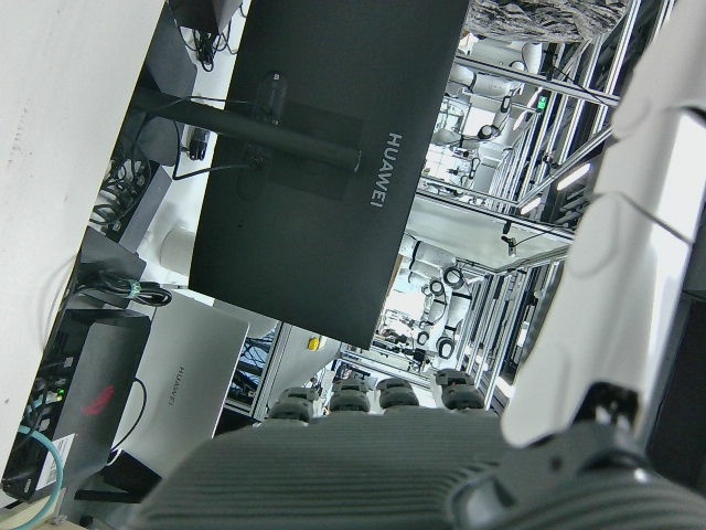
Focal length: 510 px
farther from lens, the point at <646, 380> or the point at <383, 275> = the point at <383, 275>
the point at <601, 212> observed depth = 8.8 centimetres
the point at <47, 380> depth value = 65.7 centimetres
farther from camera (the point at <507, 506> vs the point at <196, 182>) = the point at <196, 182>
